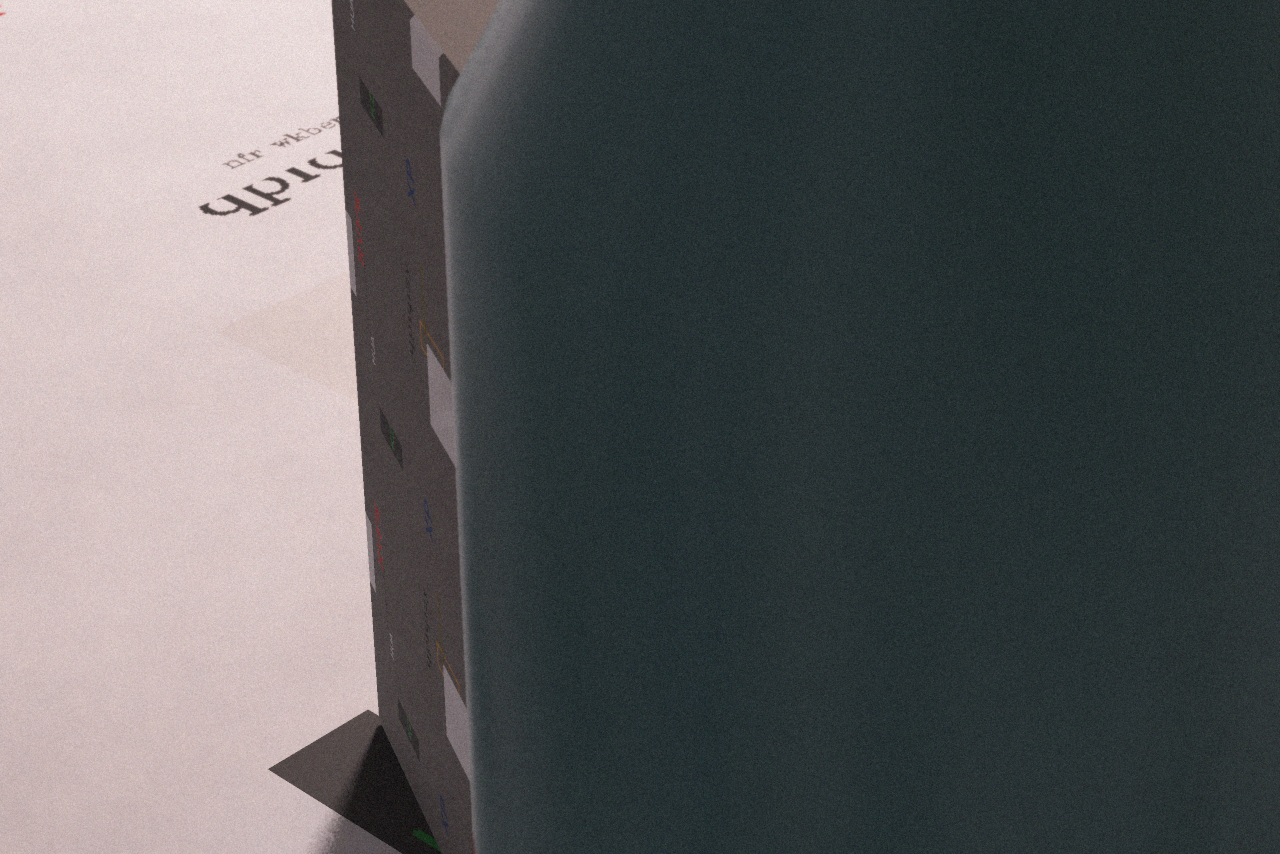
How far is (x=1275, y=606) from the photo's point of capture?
22.8 centimetres

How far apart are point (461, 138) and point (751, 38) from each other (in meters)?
0.035

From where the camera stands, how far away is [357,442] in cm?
65.3

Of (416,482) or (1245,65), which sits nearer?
(1245,65)

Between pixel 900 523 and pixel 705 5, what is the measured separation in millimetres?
42

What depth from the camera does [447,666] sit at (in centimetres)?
48.8

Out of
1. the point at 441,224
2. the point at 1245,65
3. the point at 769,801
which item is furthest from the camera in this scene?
the point at 441,224

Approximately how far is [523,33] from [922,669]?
0.201ft

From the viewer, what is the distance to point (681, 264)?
21.4 cm

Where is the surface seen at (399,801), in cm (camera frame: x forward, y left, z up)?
(53.7, 4.6, -7.2)

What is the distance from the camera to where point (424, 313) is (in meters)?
0.456

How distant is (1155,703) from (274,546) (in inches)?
16.00

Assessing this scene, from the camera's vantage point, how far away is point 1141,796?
0.231 m

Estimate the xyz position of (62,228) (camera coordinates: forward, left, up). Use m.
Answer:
(0.750, 0.154, 0.053)

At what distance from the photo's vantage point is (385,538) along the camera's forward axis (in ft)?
1.704

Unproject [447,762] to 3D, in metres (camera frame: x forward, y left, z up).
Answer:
(0.502, 0.034, -0.060)

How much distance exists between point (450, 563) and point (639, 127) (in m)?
0.260

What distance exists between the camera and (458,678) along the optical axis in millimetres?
481

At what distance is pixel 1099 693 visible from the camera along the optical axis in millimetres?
224

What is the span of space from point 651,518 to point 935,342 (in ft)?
0.098

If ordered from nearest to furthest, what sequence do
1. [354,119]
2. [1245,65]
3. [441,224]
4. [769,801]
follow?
[1245,65] → [769,801] → [441,224] → [354,119]

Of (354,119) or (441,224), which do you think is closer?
(441,224)

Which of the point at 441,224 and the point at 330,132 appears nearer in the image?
the point at 441,224
